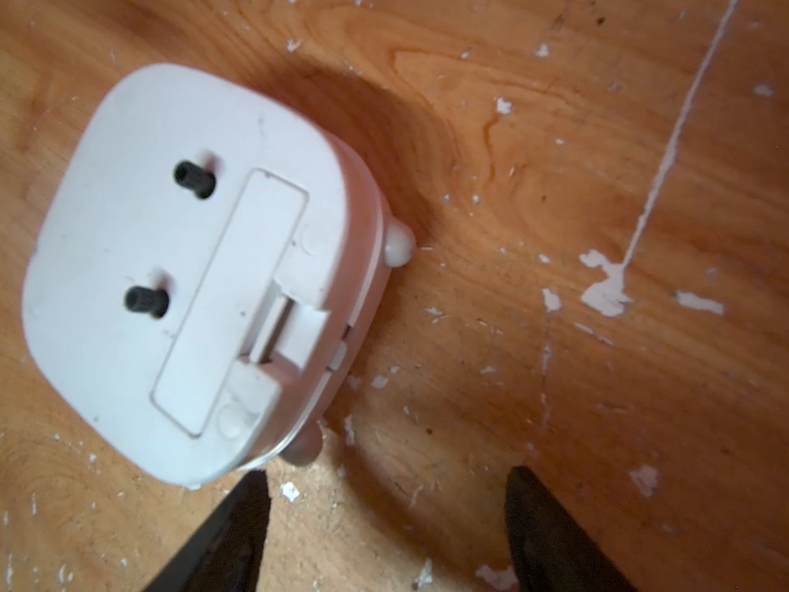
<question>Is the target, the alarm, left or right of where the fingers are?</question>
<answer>left</answer>
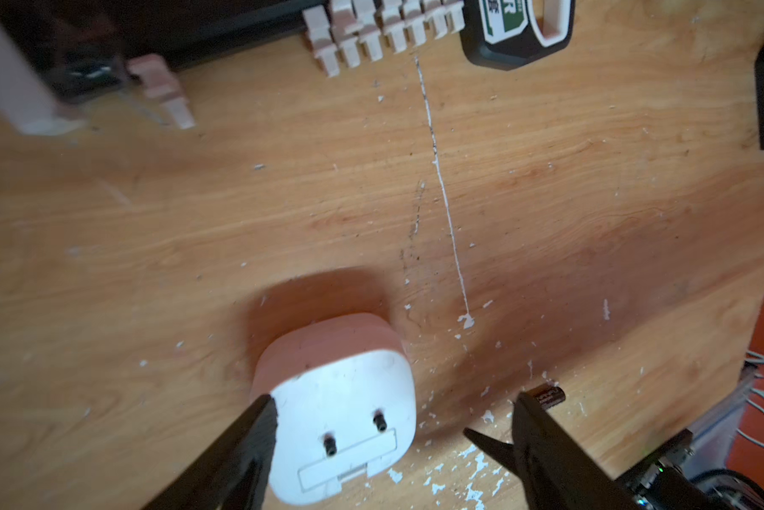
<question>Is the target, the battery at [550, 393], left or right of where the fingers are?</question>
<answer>right</answer>
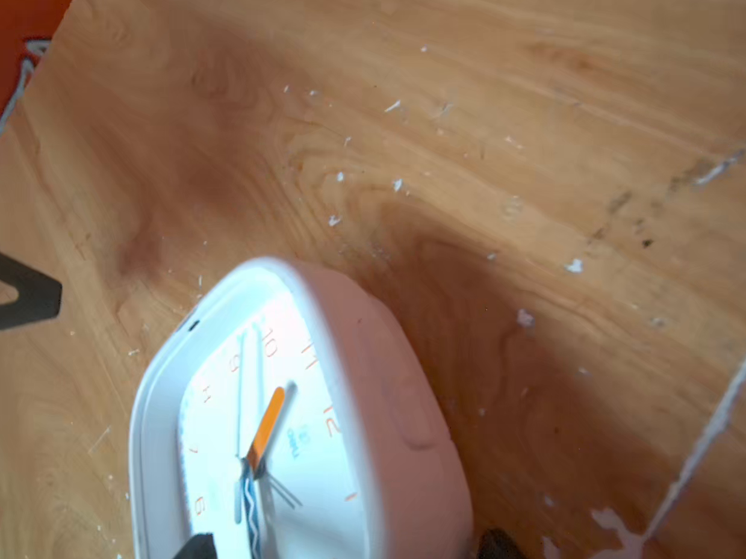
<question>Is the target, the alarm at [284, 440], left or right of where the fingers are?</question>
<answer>left</answer>
